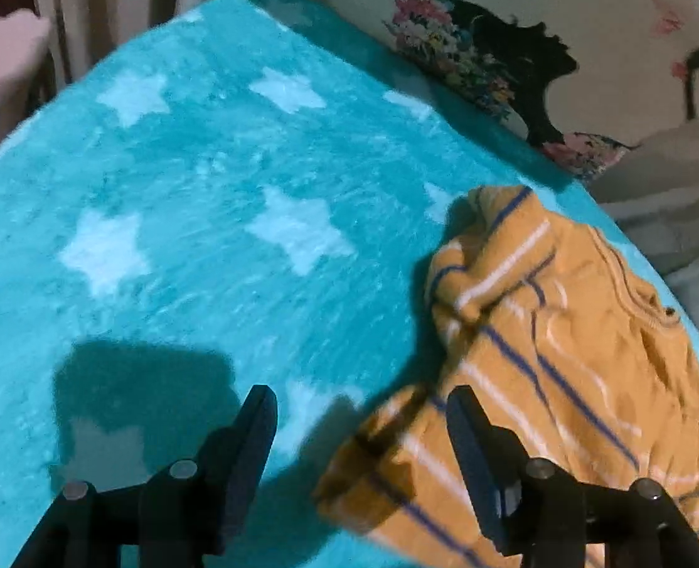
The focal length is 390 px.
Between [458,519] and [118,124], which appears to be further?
[118,124]

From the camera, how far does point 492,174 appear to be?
0.29 m

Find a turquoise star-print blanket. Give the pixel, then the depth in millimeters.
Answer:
(192, 225), 201 millimeters

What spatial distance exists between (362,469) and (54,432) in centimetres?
15.4

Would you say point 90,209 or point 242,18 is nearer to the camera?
point 90,209

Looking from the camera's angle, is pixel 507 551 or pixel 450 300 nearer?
pixel 507 551

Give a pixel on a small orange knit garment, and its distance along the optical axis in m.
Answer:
(563,375), 0.198 m

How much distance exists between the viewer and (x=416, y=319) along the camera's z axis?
0.729 ft

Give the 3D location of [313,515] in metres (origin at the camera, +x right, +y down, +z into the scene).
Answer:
(-0.019, 0.114, 0.165)

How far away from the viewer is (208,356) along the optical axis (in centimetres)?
18.0

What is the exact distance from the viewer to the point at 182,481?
0.07 meters

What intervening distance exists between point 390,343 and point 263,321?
70mm

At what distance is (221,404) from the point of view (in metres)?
0.17

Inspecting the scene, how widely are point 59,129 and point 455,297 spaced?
26.9 centimetres

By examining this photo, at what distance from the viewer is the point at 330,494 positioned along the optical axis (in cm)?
15.9

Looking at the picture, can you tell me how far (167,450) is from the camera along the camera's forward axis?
0.16m

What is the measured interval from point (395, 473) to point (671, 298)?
41.5cm

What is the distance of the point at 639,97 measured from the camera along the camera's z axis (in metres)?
0.20

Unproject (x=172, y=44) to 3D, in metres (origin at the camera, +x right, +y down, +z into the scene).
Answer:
(-0.138, -0.186, 0.235)
